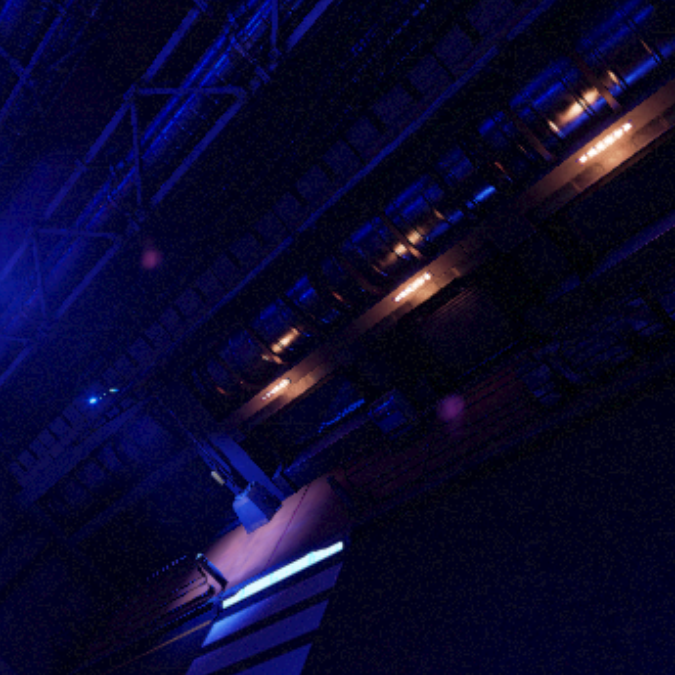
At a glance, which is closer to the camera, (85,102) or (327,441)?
(327,441)

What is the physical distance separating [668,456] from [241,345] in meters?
11.4

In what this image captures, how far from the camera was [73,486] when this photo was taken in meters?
22.5

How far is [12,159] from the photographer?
21.6m

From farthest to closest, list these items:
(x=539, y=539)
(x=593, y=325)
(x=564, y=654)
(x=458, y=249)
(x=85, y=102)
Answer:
1. (x=85, y=102)
2. (x=458, y=249)
3. (x=593, y=325)
4. (x=539, y=539)
5. (x=564, y=654)

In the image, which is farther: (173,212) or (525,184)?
(173,212)

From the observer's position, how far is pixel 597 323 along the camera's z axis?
11749 mm

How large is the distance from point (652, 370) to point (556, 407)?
1786 millimetres

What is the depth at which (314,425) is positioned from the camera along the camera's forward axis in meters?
18.8

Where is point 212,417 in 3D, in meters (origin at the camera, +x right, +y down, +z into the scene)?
(-3.87, 2.40, 18.70)

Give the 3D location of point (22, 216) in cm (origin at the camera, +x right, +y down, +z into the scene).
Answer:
(-1168, -449, 2194)

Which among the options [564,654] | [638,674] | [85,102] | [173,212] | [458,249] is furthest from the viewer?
[85,102]

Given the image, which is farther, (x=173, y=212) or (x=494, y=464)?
(x=173, y=212)

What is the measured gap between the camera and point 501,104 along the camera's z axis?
1317cm

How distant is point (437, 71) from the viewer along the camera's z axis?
13.3 m

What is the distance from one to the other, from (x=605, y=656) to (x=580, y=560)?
62.5 inches

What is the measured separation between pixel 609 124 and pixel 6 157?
1889 centimetres

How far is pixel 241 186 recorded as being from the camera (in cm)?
1664

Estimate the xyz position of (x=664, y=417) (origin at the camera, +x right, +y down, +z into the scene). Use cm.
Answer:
(482, 118, 992)

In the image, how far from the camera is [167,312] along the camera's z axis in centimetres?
1774

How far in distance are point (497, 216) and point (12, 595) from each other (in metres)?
20.4

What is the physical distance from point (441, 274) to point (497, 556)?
6967 mm

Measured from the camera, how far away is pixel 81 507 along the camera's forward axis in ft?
75.0
